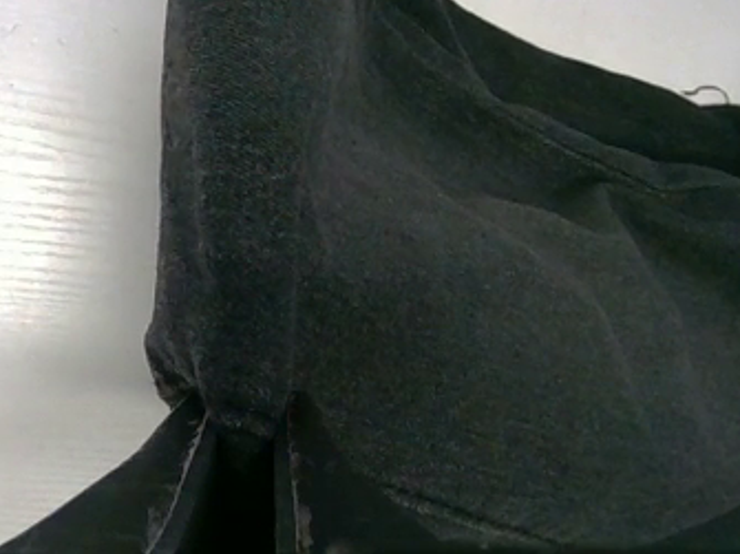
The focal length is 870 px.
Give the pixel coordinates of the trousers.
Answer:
(476, 250)

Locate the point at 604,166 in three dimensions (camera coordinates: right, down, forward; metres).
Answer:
(0.090, -0.043, 0.346)

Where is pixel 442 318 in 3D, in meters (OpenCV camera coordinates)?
(0.019, 0.011, 0.234)

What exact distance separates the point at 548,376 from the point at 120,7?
193mm

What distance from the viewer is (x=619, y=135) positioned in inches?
14.33

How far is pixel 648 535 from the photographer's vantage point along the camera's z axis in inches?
10.68

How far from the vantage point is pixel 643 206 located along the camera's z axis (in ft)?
1.137

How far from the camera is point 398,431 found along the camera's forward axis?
0.225 metres

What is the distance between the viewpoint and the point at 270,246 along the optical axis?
149 millimetres

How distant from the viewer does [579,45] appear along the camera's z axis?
374mm

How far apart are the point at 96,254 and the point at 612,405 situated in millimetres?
177

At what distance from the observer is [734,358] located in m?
0.331

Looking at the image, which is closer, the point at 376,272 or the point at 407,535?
the point at 407,535

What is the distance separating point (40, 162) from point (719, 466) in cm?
25.2

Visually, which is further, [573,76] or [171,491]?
[573,76]

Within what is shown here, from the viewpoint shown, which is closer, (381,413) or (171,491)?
(171,491)

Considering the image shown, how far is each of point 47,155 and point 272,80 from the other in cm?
15.2

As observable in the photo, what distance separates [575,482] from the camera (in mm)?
255
